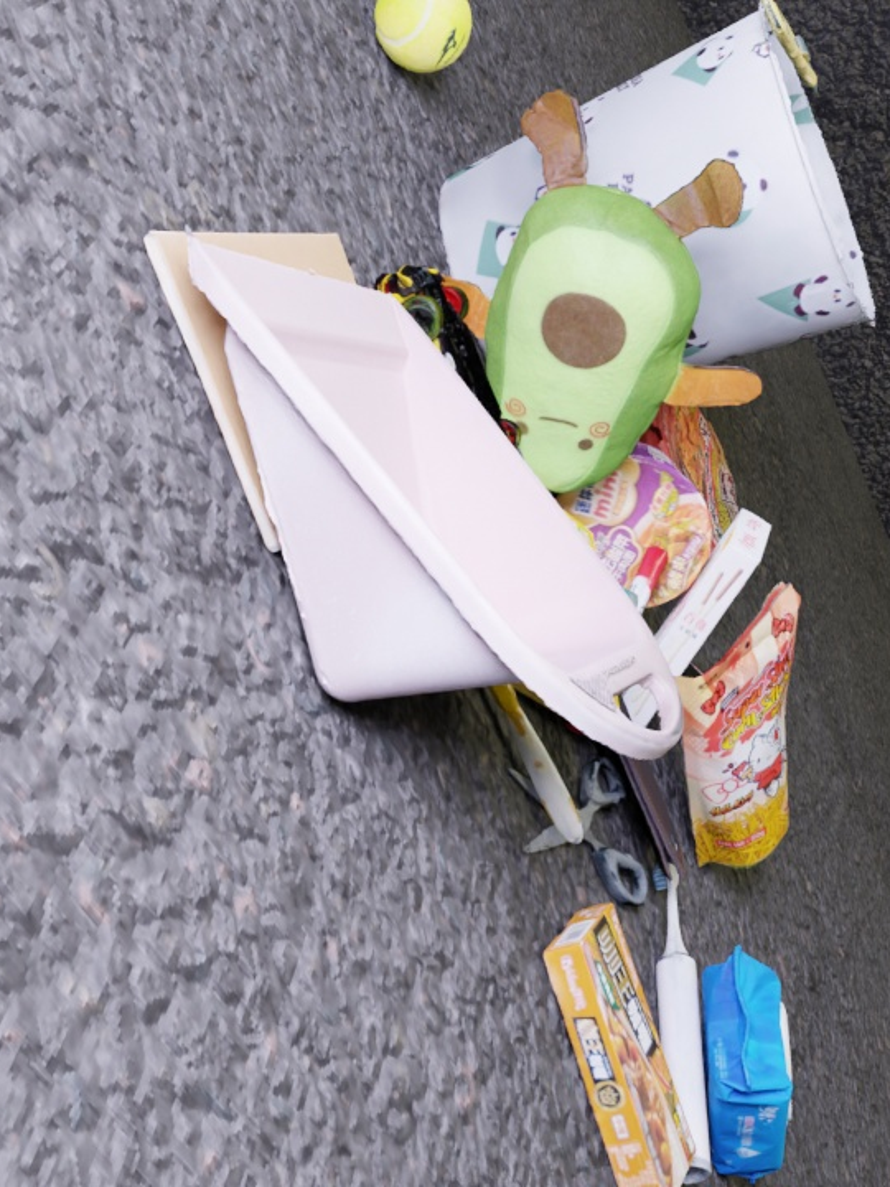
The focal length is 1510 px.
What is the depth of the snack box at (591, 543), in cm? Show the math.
Endpoints: (582, 519), (531, 701)
True span ≈ 11.8 cm
Span in the image = √((582 - 531)² + (701 - 519)²) = 189 px
Distance = focal length × true span / span in the image = 1510 × 11.8 / 189 = 94.3 cm
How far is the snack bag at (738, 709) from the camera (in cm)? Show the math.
Endpoints: (776, 585), (762, 861)
True span ≈ 20.1 cm
Span in the image = √((776 - 762)² + (861 - 585)²) = 276 px
Distance = focal length × true span / span in the image = 1510 × 20.1 / 276 = 110.0 cm
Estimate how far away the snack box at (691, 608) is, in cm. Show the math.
Endpoints: (761, 518), (628, 714)
True span ≈ 16.6 cm
Span in the image = √((761 - 628)² + (714 - 518)²) = 237 px
Distance = focal length × true span / span in the image = 1510 × 16.6 / 237 = 105.8 cm
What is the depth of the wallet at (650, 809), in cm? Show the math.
Endpoints: (629, 756), (680, 881)
True span ≈ 8.9 cm
Span in the image = √((680 - 629)² + (881 - 756)²) = 135 px
Distance = focal length × true span / span in the image = 1510 × 8.9 / 135 = 99.5 cm
